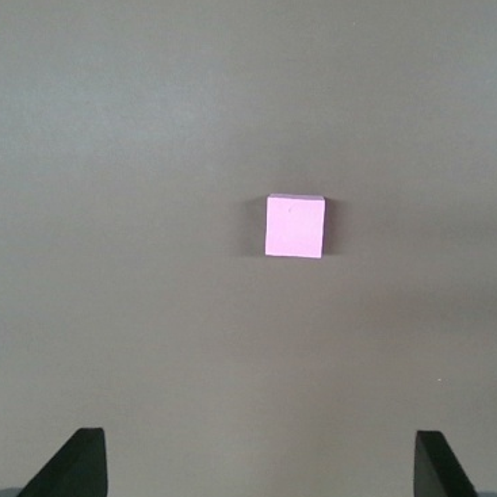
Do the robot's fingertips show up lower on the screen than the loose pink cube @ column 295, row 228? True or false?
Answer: true
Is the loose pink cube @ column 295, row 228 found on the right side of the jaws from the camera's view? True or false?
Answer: true
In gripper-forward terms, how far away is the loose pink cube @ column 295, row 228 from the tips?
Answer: 40.0 cm
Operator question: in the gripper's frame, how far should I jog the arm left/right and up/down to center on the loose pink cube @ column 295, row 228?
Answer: 1.3 cm to the right, 6.4 cm up
